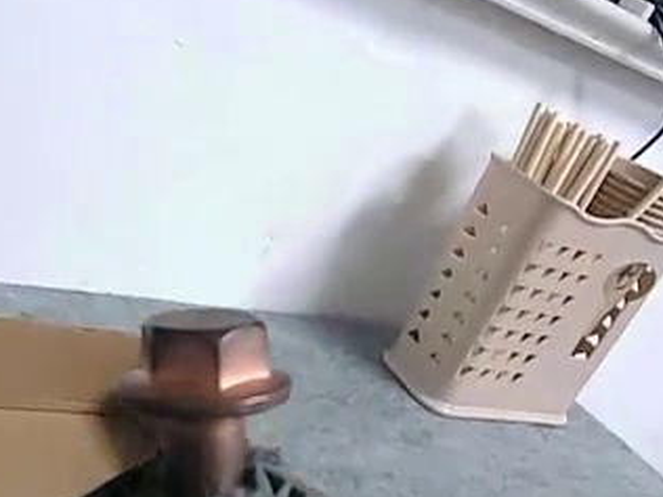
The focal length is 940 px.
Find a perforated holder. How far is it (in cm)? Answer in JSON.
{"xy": [536, 290], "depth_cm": 58.6}
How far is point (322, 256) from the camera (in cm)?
64.5
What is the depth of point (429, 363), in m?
0.62
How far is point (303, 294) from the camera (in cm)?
65.6
